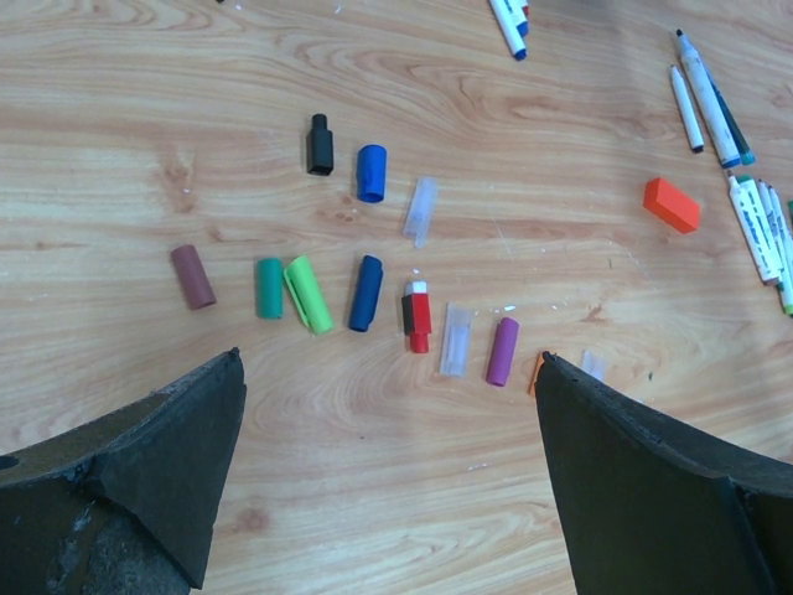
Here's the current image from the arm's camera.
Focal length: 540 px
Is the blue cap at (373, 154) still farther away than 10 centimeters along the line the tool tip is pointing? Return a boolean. true
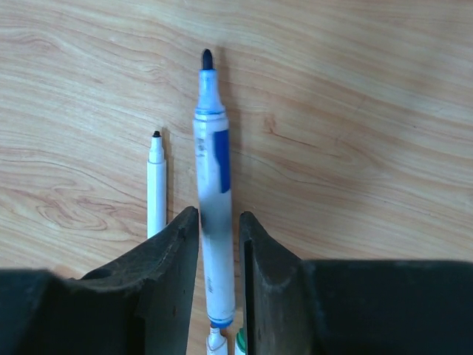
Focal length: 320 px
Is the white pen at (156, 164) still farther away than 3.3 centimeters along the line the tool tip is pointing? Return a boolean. false
